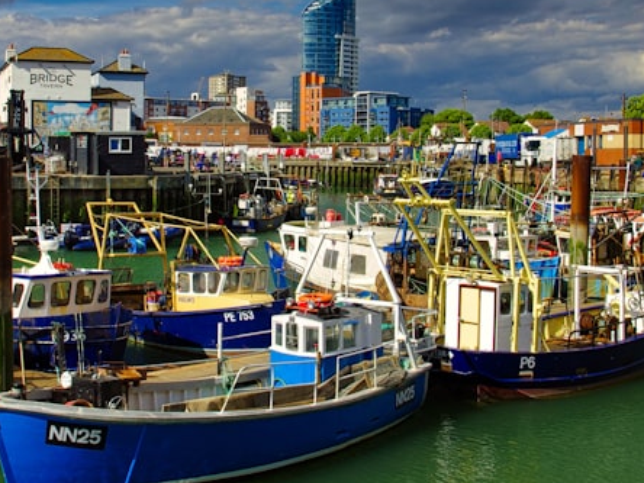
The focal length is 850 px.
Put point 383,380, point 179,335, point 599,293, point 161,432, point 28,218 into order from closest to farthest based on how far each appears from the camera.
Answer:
1. point 161,432
2. point 383,380
3. point 179,335
4. point 599,293
5. point 28,218

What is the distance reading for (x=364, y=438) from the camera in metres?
18.3

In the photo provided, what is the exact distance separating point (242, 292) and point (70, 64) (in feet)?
152

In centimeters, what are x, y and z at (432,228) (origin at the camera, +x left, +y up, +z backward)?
(-495, 64, -3867)

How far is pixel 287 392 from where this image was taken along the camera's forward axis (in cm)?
1700

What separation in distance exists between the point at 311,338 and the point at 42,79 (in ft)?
181

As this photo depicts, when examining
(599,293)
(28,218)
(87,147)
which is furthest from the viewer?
(87,147)

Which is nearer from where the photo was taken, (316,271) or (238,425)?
(238,425)

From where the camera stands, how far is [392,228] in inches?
1289

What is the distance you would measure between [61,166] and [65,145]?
8.70 ft

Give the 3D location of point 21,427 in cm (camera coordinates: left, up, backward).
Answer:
(488, -298, -1403)

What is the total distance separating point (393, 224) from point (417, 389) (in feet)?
57.0

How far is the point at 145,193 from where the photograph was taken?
59.2 metres

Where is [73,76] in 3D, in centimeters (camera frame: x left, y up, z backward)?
(1992, 1321, -6654)

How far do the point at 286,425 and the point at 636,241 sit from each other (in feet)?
72.3

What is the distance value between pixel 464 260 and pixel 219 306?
8.44m

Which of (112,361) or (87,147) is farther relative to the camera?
(87,147)

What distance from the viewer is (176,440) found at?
49.0 ft

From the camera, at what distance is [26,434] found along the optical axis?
46.3 feet

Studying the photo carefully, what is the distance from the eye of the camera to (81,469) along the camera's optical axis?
1456cm

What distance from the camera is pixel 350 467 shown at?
17.3m

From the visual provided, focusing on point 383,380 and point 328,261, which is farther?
point 328,261

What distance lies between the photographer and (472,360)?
68.3 feet
